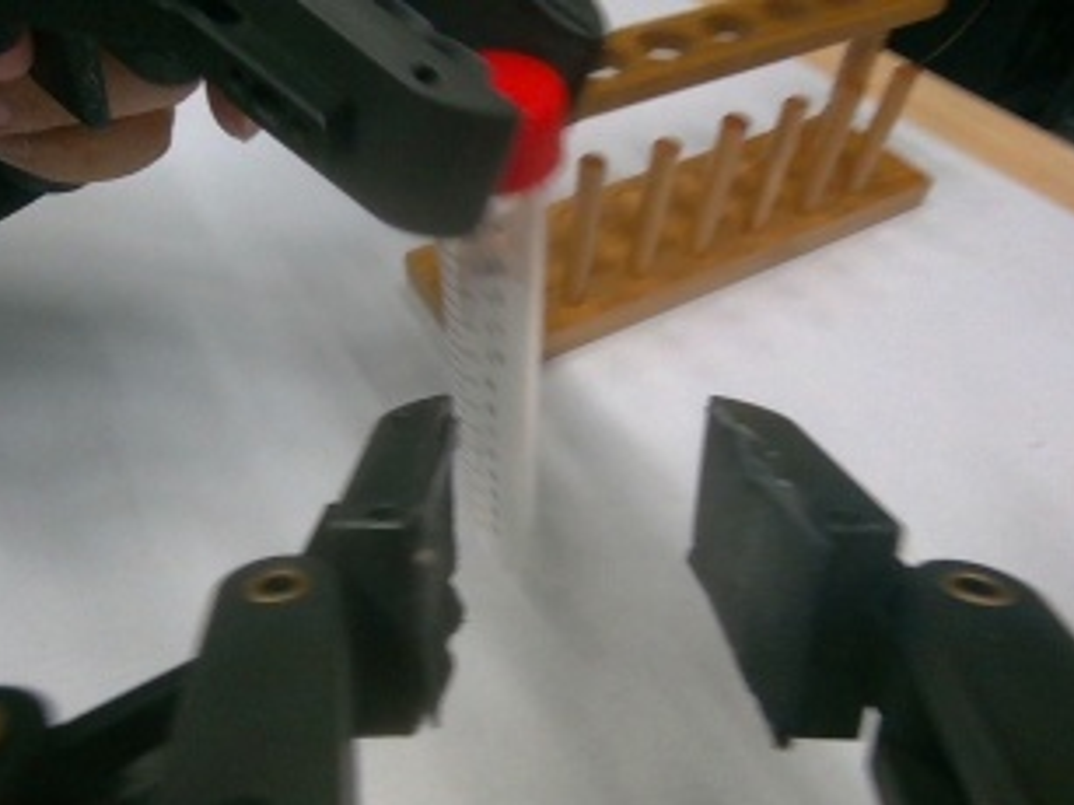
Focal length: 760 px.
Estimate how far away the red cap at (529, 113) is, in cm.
10.6
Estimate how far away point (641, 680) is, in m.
0.215
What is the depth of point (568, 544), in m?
0.242
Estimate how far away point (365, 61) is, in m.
0.086
